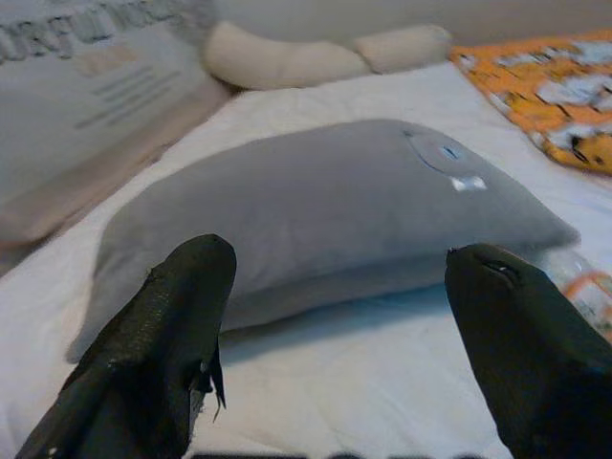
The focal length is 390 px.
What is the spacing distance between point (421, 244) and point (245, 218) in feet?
0.478

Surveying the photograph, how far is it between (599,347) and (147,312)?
0.073m

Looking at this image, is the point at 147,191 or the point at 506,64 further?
the point at 506,64

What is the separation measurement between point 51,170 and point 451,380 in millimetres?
689

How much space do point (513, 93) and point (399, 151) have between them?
1.931 feet

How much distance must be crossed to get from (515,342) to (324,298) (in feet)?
0.912

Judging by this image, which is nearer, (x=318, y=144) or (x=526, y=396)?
(x=526, y=396)

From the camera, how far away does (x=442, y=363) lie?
1.063ft

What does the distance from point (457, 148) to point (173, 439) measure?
0.358 metres

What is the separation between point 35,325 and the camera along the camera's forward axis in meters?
0.448

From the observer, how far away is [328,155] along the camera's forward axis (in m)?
0.361

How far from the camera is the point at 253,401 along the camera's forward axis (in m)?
0.329

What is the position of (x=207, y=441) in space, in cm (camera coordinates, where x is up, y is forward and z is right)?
(-17.0, 31.8, -8.2)

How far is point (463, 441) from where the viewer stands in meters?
0.283

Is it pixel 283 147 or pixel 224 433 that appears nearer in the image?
pixel 224 433

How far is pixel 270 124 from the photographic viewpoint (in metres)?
0.912

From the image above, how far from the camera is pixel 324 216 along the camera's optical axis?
0.322 m

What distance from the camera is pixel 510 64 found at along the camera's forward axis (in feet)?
3.111

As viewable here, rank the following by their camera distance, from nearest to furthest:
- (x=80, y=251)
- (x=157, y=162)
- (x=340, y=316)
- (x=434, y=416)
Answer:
(x=434, y=416) < (x=340, y=316) < (x=80, y=251) < (x=157, y=162)

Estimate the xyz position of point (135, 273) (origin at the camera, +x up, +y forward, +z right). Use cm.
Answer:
(-3.3, 31.8, -14.1)

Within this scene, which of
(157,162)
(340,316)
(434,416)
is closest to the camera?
(434,416)

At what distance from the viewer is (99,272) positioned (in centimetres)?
33.9

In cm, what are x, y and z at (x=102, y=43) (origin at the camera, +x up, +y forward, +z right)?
(39.4, 81.0, -42.9)
